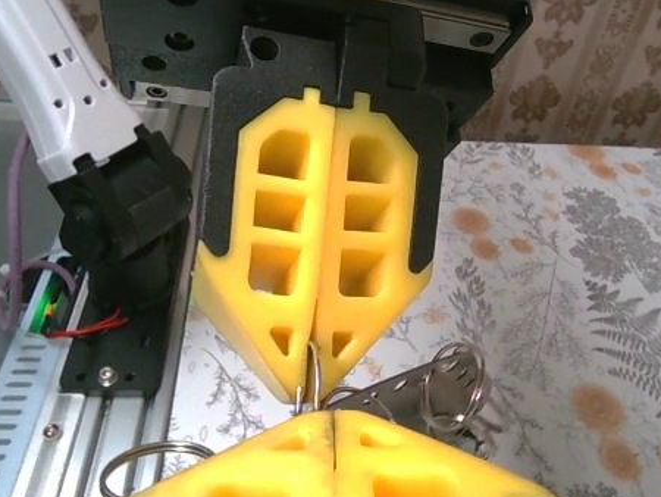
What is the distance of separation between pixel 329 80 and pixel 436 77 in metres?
0.044

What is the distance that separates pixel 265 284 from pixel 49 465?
0.336 metres

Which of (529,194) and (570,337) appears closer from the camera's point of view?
(570,337)

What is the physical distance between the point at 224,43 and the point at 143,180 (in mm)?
274

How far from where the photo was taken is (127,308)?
0.457 meters

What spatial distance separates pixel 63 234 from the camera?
402mm

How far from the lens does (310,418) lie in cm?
8.8

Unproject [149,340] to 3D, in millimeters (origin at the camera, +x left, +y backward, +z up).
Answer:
(141, -447, -71)

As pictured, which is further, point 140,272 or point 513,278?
point 513,278

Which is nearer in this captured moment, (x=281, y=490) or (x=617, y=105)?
(x=281, y=490)

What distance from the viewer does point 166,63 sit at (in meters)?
0.142

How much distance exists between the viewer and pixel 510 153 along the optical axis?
0.680 meters

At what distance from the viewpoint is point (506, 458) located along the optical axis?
41.1cm

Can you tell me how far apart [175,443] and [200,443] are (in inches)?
0.66

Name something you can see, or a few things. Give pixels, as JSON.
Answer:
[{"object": "keyring", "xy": [447, 387]}]

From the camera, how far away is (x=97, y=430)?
40.4cm

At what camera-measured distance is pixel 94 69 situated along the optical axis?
0.369 m

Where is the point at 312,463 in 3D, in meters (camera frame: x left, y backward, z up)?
(0.002, -0.074, -0.027)
